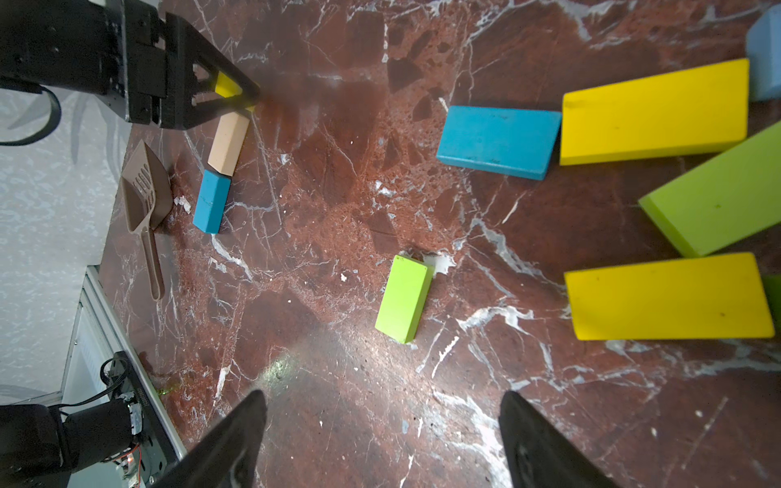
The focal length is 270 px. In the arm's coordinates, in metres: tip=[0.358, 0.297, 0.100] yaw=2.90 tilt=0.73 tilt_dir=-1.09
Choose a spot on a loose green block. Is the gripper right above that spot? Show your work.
Loose green block: at (404, 297)
Going straight down, the gripper lands at: (456, 340)
Offset right in the picture ~ -0.030 m
Offset up in the picture ~ 0.025 m
Picture right, in the arm's axes = (cos(yaw), sin(yaw)) = (cos(2.90), sin(2.90)) = (-0.971, 0.239)
Picture up, in the arm's axes = (-sin(yaw), cos(yaw)) = (-0.239, -0.971)
Move = offset right * picture right + offset up * picture up = -0.030 * (-0.971, 0.239) + 0.025 * (-0.239, -0.971) = (0.023, -0.031) m
Goal = tip + move = (0.358, 0.297) + (0.023, -0.031) = (0.381, 0.266) m
Distance to move = sqrt(0.023**2 + (-0.031)**2) = 0.039 m
Lined up (within 0.02 m)? 0.039 >= 0.02, so no
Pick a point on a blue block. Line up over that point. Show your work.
Blue block: at (211, 201)
Going straight down, the gripper lands at: (456, 340)
Offset right in the picture ~ -0.254 m
Offset up in the picture ~ 0.104 m
Picture right, in the arm's axes = (cos(yaw), sin(yaw)) = (cos(2.90), sin(2.90)) = (-0.971, 0.239)
Picture up, in the arm's axes = (-sin(yaw), cos(yaw)) = (-0.239, -0.971)
Move = offset right * picture right + offset up * picture up = -0.254 * (-0.971, 0.239) + 0.104 * (-0.239, -0.971) = (0.222, -0.162) m
Goal = tip + move = (0.358, 0.297) + (0.222, -0.162) = (0.580, 0.135) m
Distance to move = sqrt(0.222**2 + (-0.162)**2) = 0.275 m
Lined up to begin with (within 0.02 m)? 0.275 >= 0.02, so no
